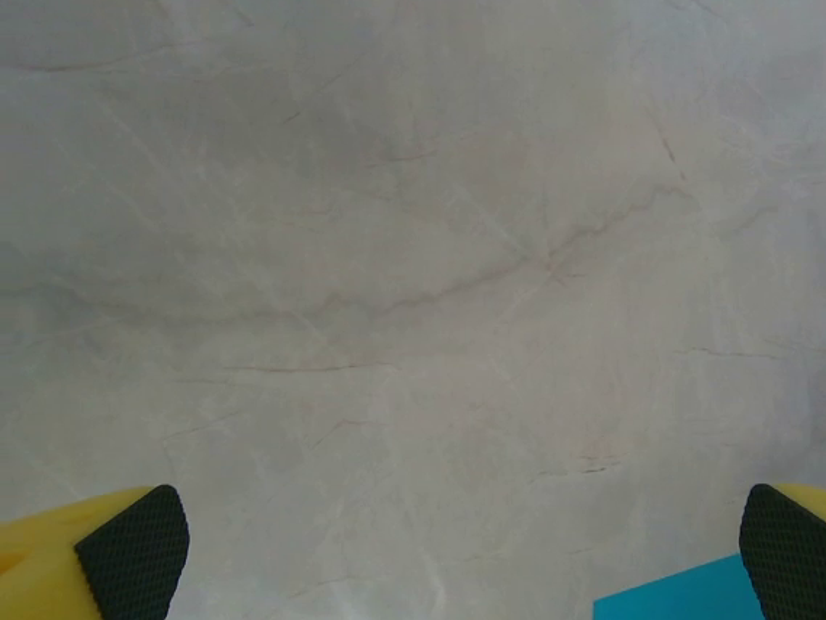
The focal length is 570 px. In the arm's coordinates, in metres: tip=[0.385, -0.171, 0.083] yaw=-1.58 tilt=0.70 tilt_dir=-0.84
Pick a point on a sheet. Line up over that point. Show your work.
Sheet: at (671, 612)
Spot straight below the gripper: (330, 436)
Offset right in the image ≈ 0.133 m
Offset up in the image ≈ -0.086 m
Image right, in the arm's axes = (cos(yaw), sin(yaw)) = (cos(-1.58), sin(-1.58)) = (-0.009, -1.000)
Image up, in the arm's axes = (-sin(yaw), cos(yaw)) = (1.000, -0.009)
Move = offset right × image right + offset up × image up = 0.133 × (-0.009, -1.000) + (-0.086) × (1.000, -0.009) = (-0.087, -0.132) m
Goal = tip + move = (0.385, -0.171) + (-0.087, -0.132) = (0.298, -0.303) m
Distance to move = √((-0.087)² + (-0.132)²) = 0.158 m
Lined up already (within 0.02 m)? 0.158 ≥ 0.02, so no
